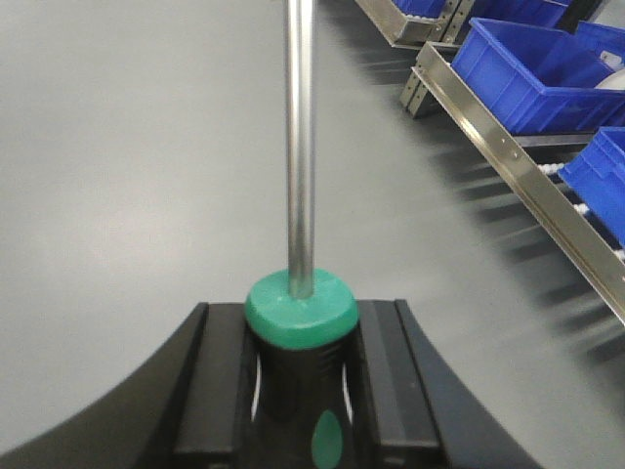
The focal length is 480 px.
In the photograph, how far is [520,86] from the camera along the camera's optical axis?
1.327 m

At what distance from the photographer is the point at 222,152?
5.193ft

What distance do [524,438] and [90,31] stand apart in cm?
190.1

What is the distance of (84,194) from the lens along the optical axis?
1.358 m

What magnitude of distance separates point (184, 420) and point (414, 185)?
1.676m

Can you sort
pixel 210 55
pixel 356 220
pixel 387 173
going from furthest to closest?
pixel 210 55
pixel 387 173
pixel 356 220

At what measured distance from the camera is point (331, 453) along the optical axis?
0.101 m

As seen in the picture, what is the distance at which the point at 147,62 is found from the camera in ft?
5.887

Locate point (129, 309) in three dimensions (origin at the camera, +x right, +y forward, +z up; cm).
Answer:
(-41.8, 118.6, -23.8)

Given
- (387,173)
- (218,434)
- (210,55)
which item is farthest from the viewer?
(210,55)

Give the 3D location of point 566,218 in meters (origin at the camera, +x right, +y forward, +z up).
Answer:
(0.691, 1.260, -0.017)

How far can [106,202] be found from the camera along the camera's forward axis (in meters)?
1.361

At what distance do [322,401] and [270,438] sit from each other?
0.013 m

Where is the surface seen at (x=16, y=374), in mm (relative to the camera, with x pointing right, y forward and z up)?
(-606, 1038, -348)

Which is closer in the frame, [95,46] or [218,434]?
[218,434]

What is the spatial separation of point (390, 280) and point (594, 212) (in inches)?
22.24

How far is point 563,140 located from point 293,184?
158.0 centimetres

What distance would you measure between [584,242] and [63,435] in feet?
4.539

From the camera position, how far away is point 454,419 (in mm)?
75

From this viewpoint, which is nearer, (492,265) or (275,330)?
(275,330)

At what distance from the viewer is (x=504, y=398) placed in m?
1.270

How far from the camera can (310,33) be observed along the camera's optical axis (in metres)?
0.081
